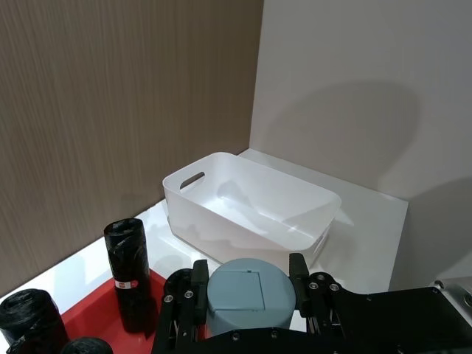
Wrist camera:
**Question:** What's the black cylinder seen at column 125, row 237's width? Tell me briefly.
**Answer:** Close to 1.6in.

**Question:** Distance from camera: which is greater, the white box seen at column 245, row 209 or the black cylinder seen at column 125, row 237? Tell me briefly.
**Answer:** It's the white box.

